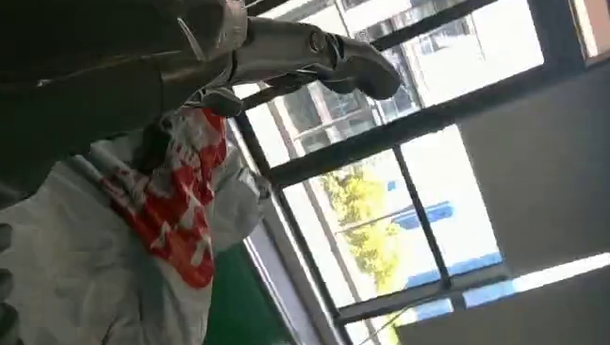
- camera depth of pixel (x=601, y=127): 5 feet
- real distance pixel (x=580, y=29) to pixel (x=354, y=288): 5 feet
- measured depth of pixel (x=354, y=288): 7 feet
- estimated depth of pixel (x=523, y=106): 5 feet
